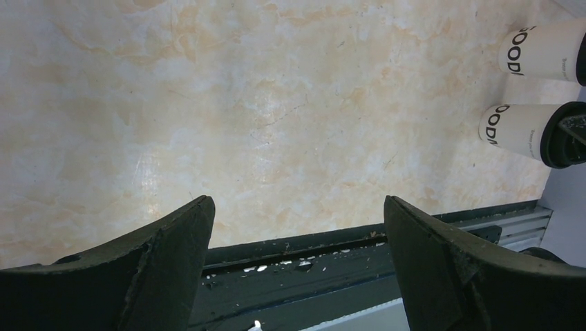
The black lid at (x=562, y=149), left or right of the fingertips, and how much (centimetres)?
For the black lid at (x=562, y=149): 34.6 centimetres to the right.
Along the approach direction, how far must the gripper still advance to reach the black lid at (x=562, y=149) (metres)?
I'd say 0.184 metres.
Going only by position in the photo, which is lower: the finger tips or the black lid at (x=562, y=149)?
The finger tips are lower in the photo.
